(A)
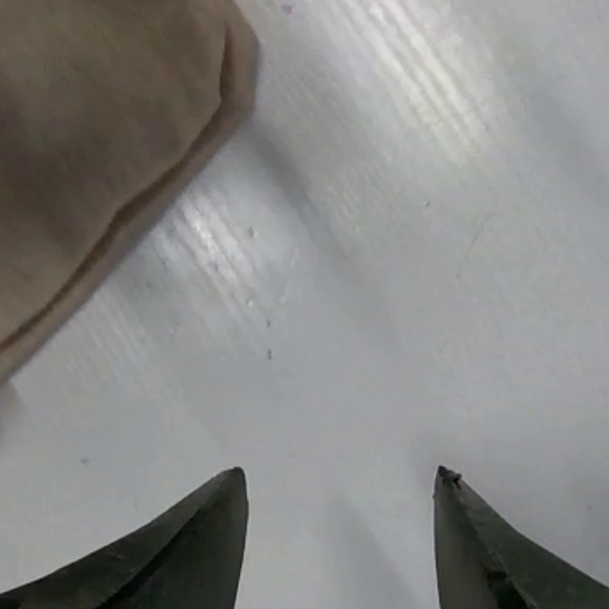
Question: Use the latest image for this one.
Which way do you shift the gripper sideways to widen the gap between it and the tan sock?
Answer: right

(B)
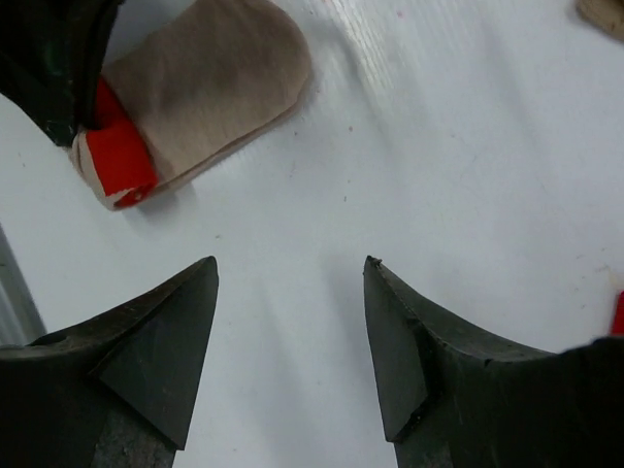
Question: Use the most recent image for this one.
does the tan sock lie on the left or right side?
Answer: left

